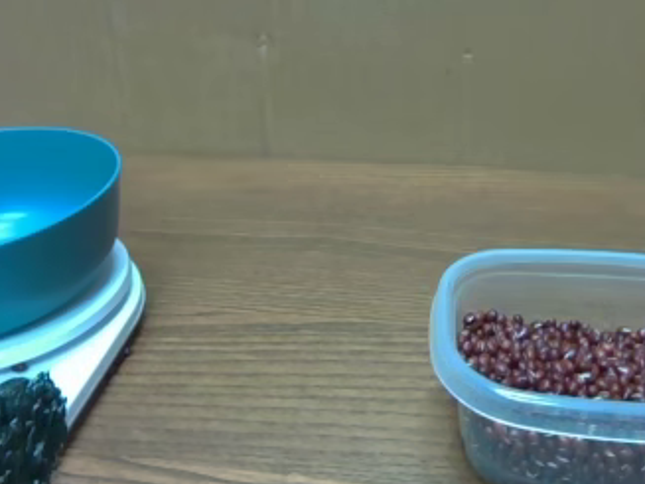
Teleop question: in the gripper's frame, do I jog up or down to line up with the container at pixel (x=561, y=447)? Down.
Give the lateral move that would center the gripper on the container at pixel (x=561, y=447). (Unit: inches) Right: 2.9 inches.
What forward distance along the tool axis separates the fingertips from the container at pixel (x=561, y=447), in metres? 0.121 metres.
